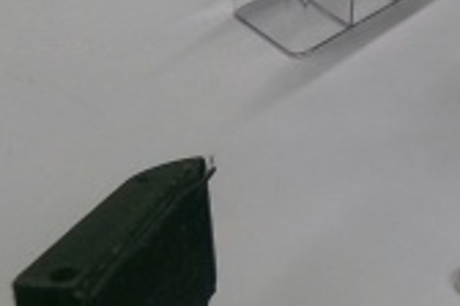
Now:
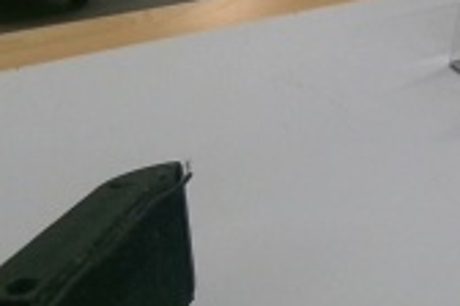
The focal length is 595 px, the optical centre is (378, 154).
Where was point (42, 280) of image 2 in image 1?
on the gripper
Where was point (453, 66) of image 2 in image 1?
[237, 16]
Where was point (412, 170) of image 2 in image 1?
hidden
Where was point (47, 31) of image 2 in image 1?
out of view
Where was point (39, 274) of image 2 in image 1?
on the gripper
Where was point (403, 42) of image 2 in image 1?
out of view
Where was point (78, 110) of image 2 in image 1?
out of view
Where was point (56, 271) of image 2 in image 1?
on the gripper
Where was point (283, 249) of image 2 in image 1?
out of view
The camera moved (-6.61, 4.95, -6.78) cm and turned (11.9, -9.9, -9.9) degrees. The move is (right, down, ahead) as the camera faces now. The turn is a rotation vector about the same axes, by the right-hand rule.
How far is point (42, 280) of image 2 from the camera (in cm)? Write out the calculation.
In image 1: it moves with the camera, so can't triangulate
Estimated depth: about 6.0 cm
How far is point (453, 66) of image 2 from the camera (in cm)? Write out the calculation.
In image 1: (237, 16)
Lens distortion: small
With the camera's turn undone = (237, 16) rotated by (-11.9, 9.9, 9.9) degrees = (359, 131)
Disparity in x = 359 - 453 = -94 px
Pixels from centre = 359 - 378 = -19 px
Depth = (focal length * move right - pixels from centre * move ahead) / disparity = (595 * (-6.61) - (-19) * (-6.78)) / (-94) = (-3932.95 - 128.82) / (-94) = -4061.77 / (-94) = 43.2 cm
